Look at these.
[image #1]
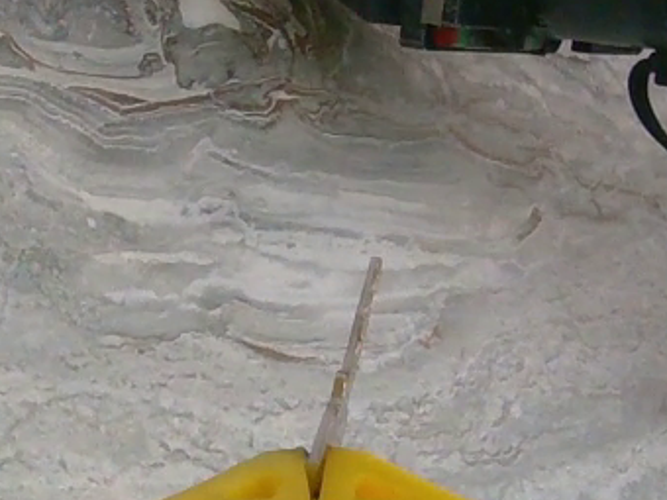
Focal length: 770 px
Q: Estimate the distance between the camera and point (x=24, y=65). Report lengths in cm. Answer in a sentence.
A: The camera is 19.3 cm from point (x=24, y=65).
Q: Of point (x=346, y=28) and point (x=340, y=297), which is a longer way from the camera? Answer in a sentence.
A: Point (x=346, y=28) is deeper.
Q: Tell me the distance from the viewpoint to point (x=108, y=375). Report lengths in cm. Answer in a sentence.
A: I'd say 17.7 cm.
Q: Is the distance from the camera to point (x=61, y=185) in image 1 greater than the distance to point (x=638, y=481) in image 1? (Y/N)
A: N
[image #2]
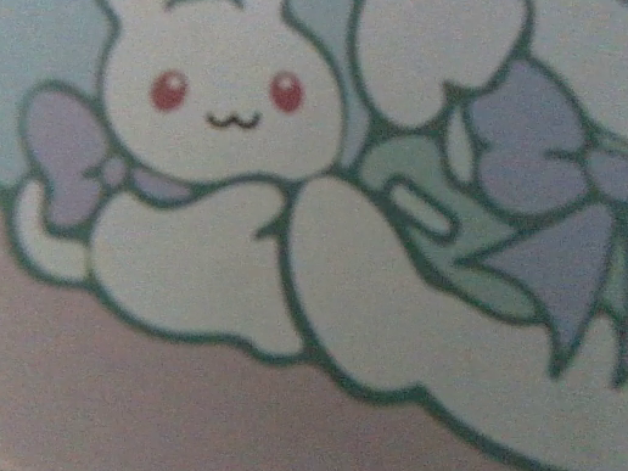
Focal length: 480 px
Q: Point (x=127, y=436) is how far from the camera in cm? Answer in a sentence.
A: It's 5.2 cm away.
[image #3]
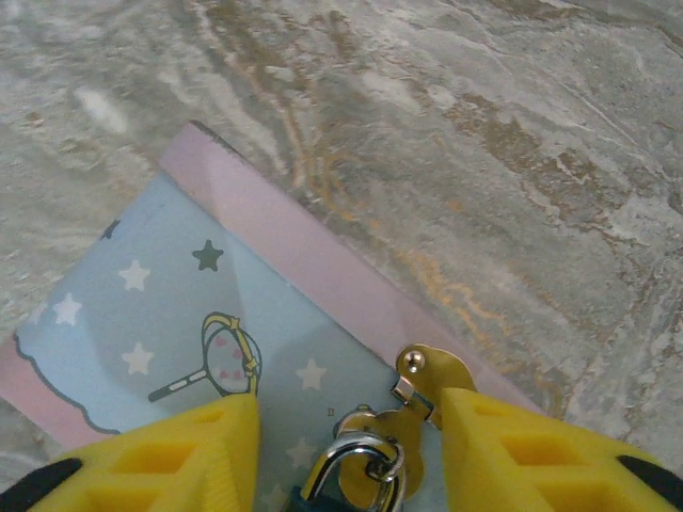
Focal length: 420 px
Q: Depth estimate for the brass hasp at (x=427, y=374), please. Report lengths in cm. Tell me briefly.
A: Approximately 20.1 cm.
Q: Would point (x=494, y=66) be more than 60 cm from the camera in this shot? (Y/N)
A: N
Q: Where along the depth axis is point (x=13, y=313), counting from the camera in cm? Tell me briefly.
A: Close to 20.3 cm.
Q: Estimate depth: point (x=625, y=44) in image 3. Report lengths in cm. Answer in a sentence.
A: Its depth is about 26.0 cm.
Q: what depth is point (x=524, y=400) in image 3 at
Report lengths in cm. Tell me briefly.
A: About 22.6 cm.
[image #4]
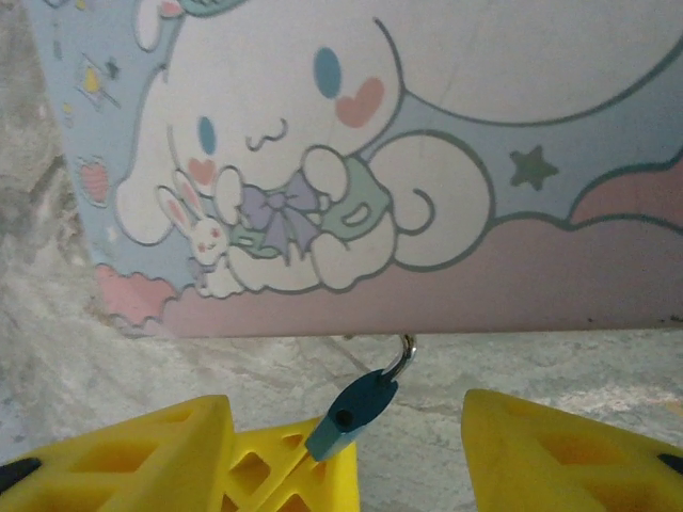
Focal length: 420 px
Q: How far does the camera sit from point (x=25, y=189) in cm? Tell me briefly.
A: Somewhere near 36.3 cm.
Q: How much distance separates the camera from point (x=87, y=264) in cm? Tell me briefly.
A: 31.4 cm from the camera.
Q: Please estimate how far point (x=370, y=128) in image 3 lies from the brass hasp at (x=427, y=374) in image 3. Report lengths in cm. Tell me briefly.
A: Roughly 13.5 cm.
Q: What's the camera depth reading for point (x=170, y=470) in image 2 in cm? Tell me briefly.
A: Depth: 5.4 cm.
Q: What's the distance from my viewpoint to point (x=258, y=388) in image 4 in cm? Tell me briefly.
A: 21.8 cm.
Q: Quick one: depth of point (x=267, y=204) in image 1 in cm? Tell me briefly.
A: 22.6 cm from the camera.
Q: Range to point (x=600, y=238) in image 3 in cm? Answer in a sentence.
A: Point (x=600, y=238) in image 3 sits about 24.5 cm away.
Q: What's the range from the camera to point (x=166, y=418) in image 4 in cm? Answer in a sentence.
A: I'd estimate 7.9 cm.
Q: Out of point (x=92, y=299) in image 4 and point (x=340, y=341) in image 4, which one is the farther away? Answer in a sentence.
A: Point (x=92, y=299) in image 4 sits farther back.
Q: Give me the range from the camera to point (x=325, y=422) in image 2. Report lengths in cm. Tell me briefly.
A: Maybe 5.4 cm.
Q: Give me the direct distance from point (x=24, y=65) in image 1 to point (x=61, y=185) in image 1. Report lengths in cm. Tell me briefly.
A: roughly 3.5 cm
